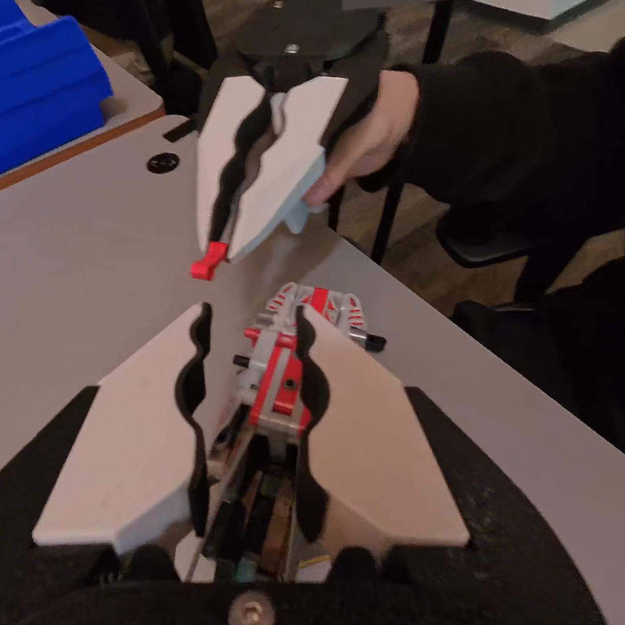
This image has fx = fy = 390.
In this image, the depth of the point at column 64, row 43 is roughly 35.8 cm.
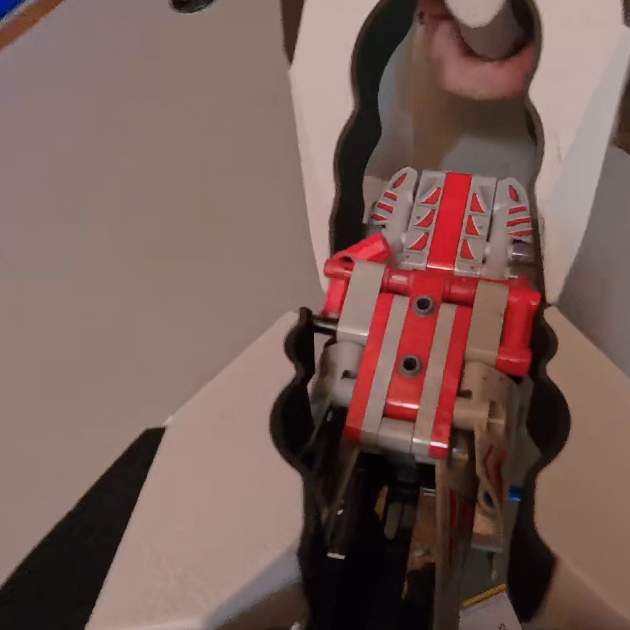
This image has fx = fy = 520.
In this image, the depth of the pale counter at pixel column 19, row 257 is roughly 32.5 cm.
